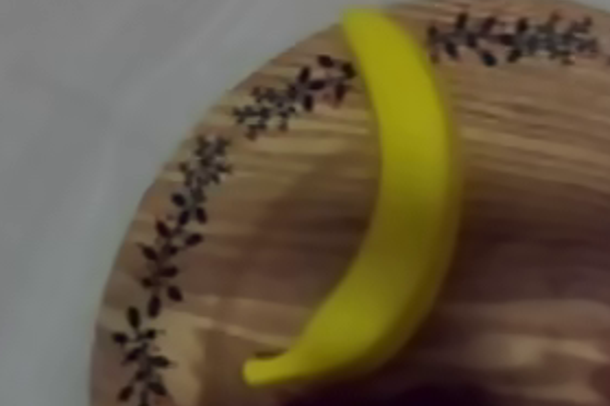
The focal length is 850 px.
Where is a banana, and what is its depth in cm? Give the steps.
Position in the image: (364, 324)
Opposite edges: (328, 380), (422, 45)
Apparent size = sqrt((422 - 328)**2 + (380 - 45)**2) = 348 px
Physical size ~ 12.9 cm
Distance from the camera = focal length * physical size / apparent size = 850 * 12.9 / 348 = 31.5 cm
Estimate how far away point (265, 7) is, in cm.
35.4
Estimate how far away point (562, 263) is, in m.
0.31
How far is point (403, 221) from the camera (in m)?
0.30
